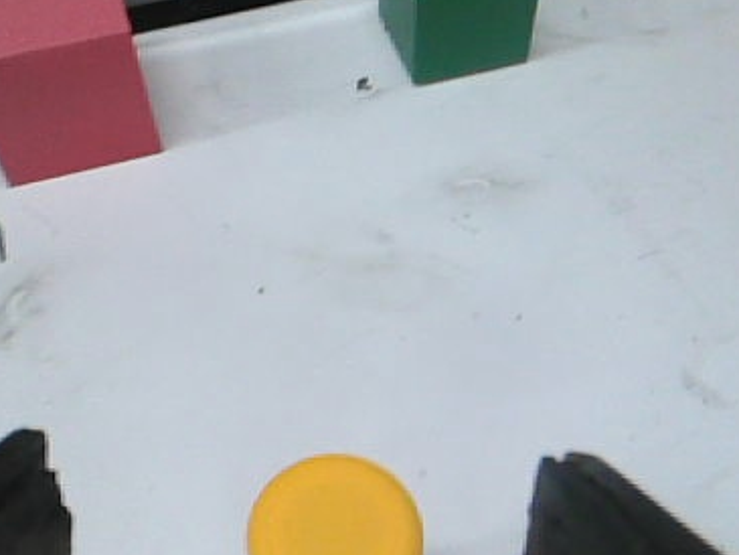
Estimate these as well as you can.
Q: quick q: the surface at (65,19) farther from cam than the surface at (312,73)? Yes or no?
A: No.
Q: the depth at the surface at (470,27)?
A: ~0.380 m.
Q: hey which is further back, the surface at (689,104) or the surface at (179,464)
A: The surface at (689,104).
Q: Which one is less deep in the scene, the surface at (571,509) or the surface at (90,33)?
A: The surface at (571,509).
